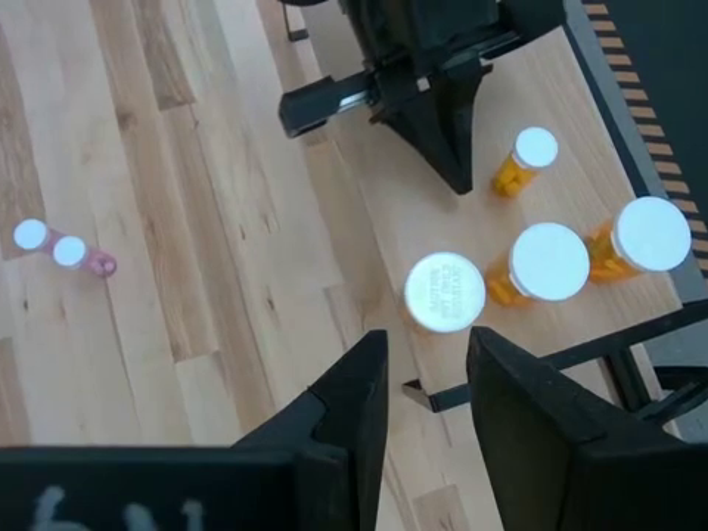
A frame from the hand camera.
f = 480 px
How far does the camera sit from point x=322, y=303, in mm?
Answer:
The estimated depth of point x=322, y=303 from the camera is 476 mm.
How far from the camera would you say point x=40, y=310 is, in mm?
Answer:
The image puts point x=40, y=310 at a depth of 475 mm.
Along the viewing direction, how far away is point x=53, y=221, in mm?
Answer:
Point x=53, y=221 appears at a camera distance of 493 mm.
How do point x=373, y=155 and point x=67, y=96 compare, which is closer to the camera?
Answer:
In the depth comparison of point x=373, y=155 and point x=67, y=96, the closer one is point x=373, y=155.
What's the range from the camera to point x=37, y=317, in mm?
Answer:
Point x=37, y=317 appears at a camera distance of 473 mm.
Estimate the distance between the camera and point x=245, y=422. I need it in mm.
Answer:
The z-distance from the camera to point x=245, y=422 is 453 mm.
